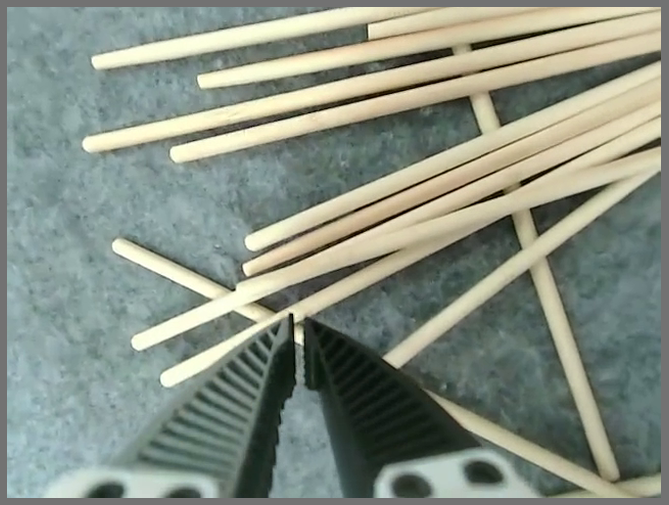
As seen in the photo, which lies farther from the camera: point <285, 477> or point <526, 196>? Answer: Point <285, 477>.
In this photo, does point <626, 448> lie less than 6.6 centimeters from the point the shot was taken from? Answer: No.
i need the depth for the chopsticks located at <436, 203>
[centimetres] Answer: 14.5 centimeters.
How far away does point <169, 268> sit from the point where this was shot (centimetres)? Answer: 15.9 centimeters.
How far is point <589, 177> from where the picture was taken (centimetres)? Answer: 13.9 centimeters.
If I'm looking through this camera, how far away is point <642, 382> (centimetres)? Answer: 15.1 centimeters.
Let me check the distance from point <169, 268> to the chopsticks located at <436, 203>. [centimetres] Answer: 9.2 centimeters.
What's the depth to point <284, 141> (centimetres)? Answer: 15.4 centimeters.
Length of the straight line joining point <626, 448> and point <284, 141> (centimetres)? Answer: 15.3 centimeters.
